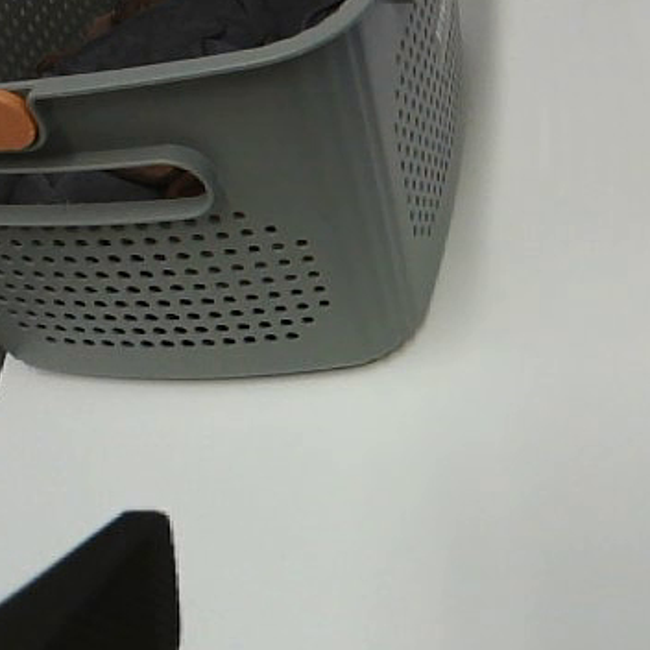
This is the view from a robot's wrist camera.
Distance from the fingertips to the grey perforated basket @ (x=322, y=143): 254 mm.
